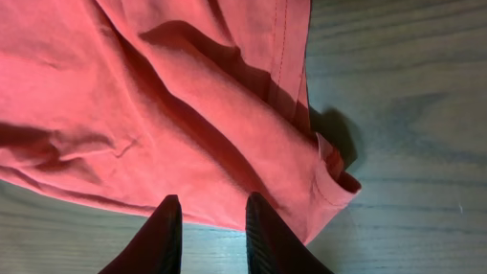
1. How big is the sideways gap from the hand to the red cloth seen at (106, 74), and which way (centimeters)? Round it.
Left by 7 cm.
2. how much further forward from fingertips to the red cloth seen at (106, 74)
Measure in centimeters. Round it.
~13 cm.
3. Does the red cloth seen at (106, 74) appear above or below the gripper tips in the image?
Above.
